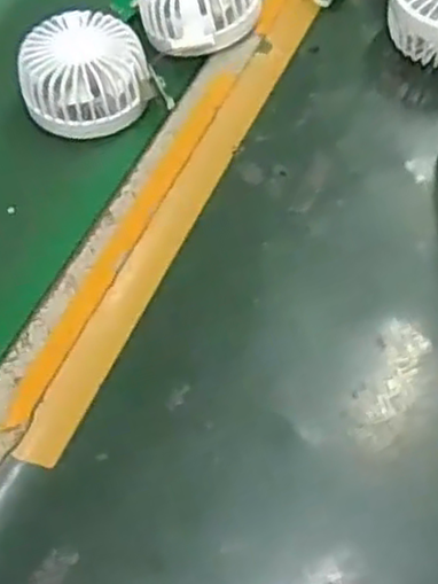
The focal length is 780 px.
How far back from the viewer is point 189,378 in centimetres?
45.0

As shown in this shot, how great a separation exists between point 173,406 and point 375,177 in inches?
8.28

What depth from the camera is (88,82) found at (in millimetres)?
558

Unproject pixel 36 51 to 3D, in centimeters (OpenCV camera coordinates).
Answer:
(-12.3, -15.9, 56.8)

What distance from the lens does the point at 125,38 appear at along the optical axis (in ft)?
1.91

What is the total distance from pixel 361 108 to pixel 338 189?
3.02 inches

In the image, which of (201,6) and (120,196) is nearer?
(120,196)

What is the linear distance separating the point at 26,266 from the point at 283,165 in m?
0.18

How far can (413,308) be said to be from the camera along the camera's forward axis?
479 mm

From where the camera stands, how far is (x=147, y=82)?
1.880 ft

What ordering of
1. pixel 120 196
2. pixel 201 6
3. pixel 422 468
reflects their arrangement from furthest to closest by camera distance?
pixel 201 6 → pixel 120 196 → pixel 422 468

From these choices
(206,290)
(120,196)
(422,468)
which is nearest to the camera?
(422,468)

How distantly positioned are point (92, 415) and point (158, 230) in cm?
13.3

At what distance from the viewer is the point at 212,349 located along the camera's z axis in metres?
0.46

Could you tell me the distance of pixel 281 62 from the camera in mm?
599

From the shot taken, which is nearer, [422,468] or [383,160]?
[422,468]

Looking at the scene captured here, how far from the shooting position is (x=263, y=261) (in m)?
0.49

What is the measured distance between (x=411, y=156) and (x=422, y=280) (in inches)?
3.81

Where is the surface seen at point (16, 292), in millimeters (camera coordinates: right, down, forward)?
(-131, 1, 516)

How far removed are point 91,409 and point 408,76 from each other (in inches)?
13.07

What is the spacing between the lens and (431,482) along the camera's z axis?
1.362ft

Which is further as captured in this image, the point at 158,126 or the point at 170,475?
the point at 158,126

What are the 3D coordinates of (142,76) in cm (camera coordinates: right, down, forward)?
(-5.2, -14.5, 57.2)
